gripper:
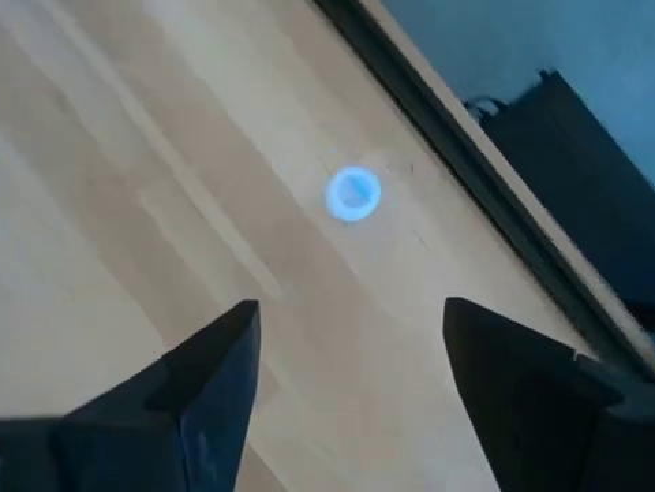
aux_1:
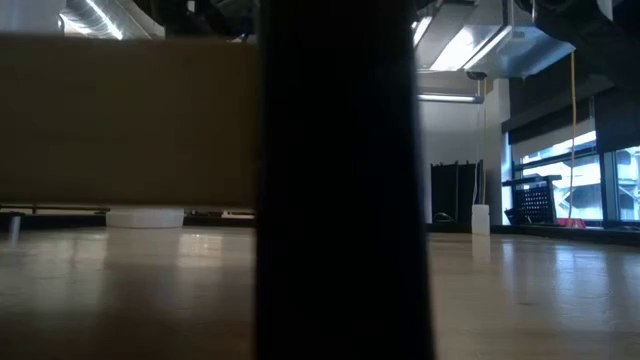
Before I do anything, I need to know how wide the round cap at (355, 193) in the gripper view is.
3.2 cm
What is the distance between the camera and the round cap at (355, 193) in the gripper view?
26.2 cm
